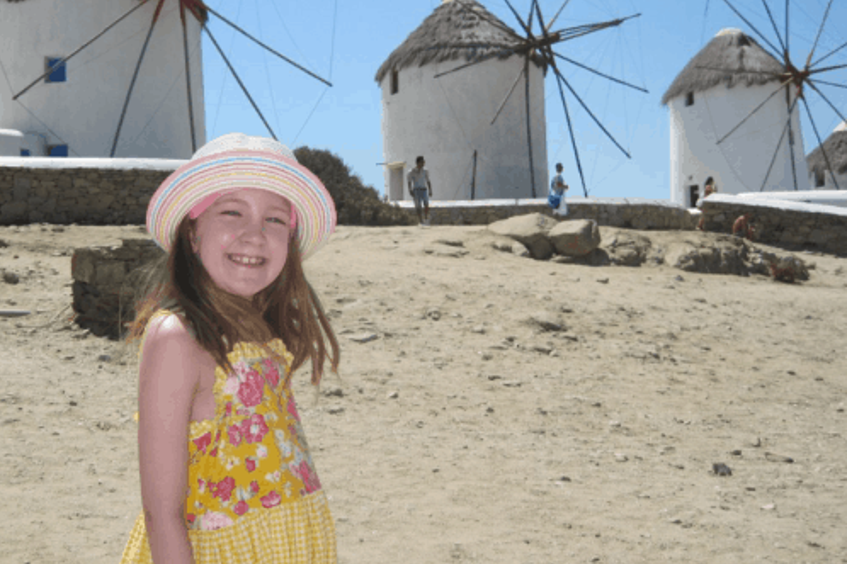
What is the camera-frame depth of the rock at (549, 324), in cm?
762.1
